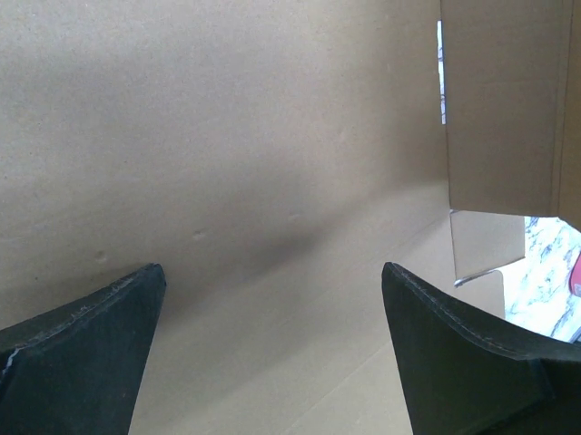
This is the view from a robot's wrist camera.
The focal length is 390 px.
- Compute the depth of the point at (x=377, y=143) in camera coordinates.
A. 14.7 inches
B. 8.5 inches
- B. 8.5 inches
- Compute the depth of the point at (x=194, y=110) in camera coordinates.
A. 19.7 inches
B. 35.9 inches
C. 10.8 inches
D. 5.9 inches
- D. 5.9 inches
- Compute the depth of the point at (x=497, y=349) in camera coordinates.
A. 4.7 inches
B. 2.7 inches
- B. 2.7 inches
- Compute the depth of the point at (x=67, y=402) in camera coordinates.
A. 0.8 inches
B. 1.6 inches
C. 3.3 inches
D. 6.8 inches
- C. 3.3 inches
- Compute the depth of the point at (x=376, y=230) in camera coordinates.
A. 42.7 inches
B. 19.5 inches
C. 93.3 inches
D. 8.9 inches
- D. 8.9 inches
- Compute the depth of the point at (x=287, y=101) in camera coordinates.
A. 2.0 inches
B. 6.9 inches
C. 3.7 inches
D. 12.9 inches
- B. 6.9 inches
